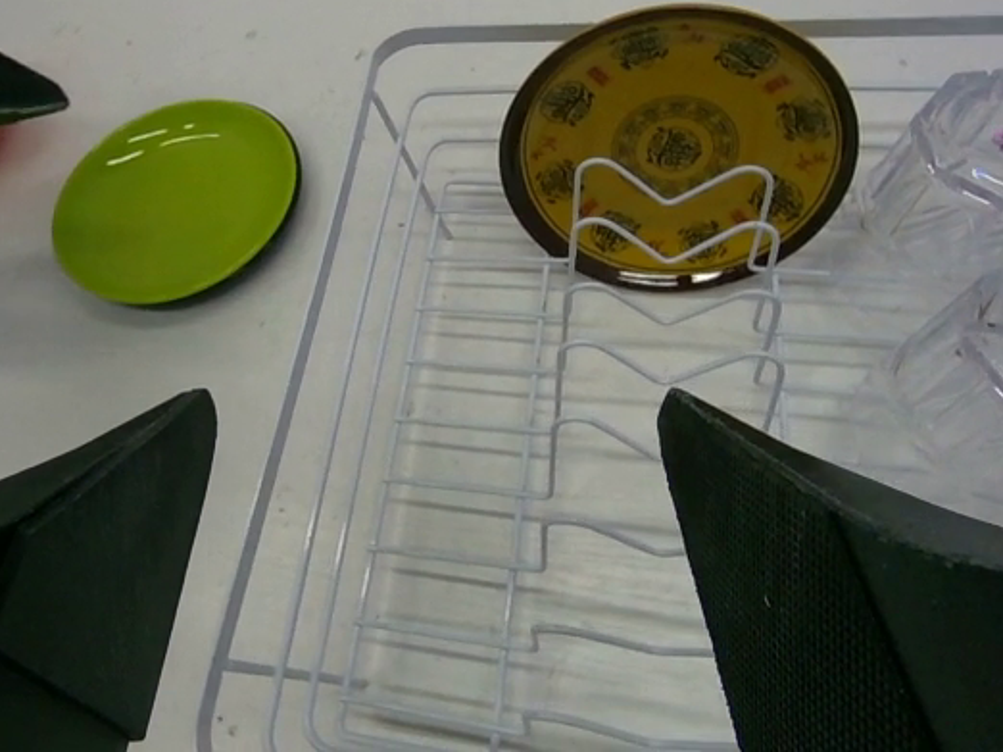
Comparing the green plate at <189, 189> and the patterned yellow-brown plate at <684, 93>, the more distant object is the green plate.
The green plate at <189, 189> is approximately 15 centimetres in width.
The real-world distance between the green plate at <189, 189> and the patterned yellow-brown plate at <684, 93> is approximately 30 centimetres.
